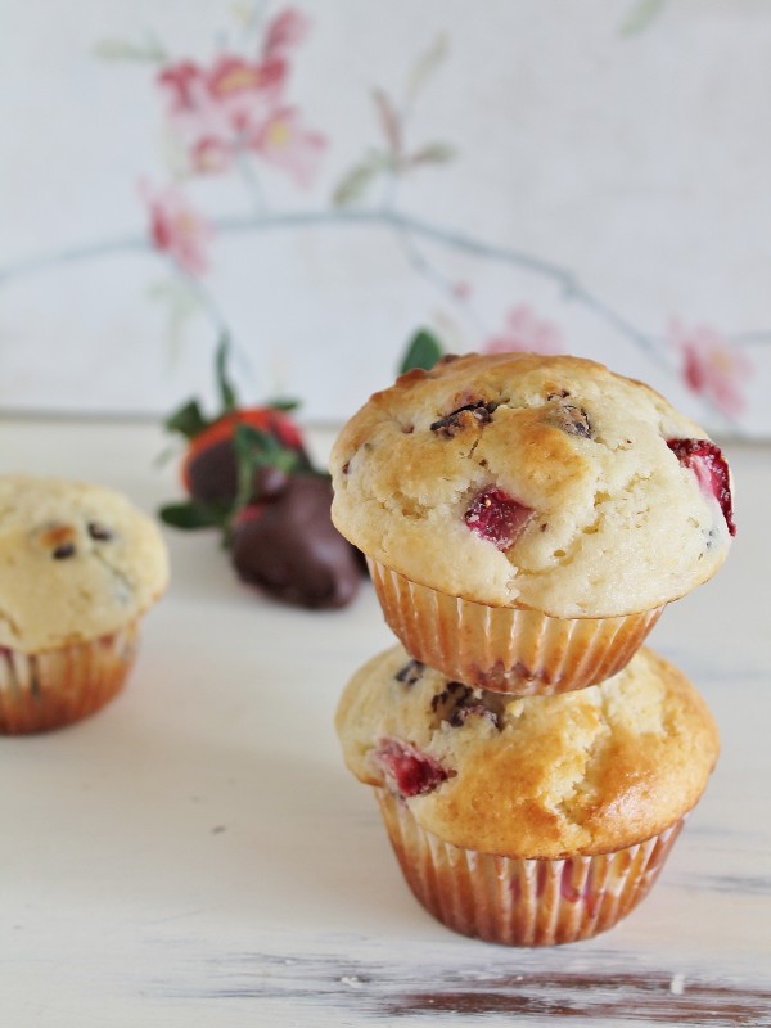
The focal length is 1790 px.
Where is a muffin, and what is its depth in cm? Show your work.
Position in the image: (527, 515)
Edges: (334, 488), (727, 539)
Apparent span = sqrt((727 - 334)^2 + (539 - 488)^2) = 396 px
Actual span ≈ 7.2 cm
Depth = focal length * actual span / apparent span = 1790 * 7.2 / 396 = 32.5 cm
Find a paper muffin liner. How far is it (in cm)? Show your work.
Position in the image: (522, 884)
Edges: (404, 871), (643, 897)
Apparent span = sqrt((643 - 404)^2 + (897 - 871)^2) = 240 px
Actual span ≈ 4.6 cm
Depth = focal length * actual span / apparent span = 1790 * 4.6 / 240 = 34.3 cm
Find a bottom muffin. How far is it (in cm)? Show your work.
Position in the image: (530, 790)
Edges: (350, 767), (694, 803)
Apparent span = sqrt((694 - 350)^2 + (803 - 767)^2) = 346 px
Actual span ≈ 6.6 cm
Depth = focal length * actual span / apparent span = 1790 * 6.6 / 346 = 34.1 cm
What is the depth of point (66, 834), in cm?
37.9
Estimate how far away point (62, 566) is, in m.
0.40
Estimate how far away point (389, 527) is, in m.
0.32
